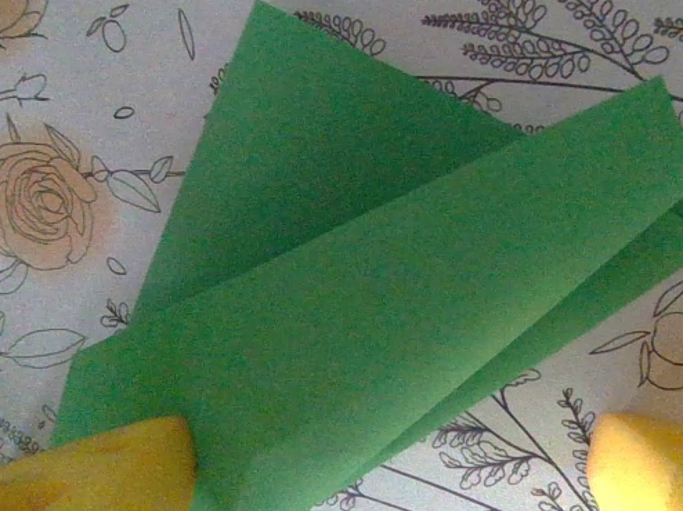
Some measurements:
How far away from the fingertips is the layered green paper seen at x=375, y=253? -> 3.5 cm away.
